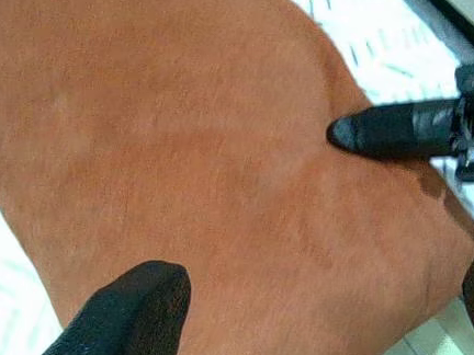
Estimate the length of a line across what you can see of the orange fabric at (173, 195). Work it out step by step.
True span ≈ 22.9 cm
Opposite edges: (34, 262), (367, 103)
Span in pixels = √((367 - 34)² + (262 - 103)²) = 369 px
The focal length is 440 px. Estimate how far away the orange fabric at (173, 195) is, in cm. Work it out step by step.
Depth = focal length × true span / span in pixels = 440 × 22.9 / 369 = 27.3 cm
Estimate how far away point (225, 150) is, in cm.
26.1
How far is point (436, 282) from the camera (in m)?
0.27
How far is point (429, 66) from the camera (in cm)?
39.1
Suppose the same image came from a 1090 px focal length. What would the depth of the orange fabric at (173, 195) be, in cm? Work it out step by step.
Depth = focal length × true span / span in pixels = 1090 × 22.9 / 369 = 67.6 cm
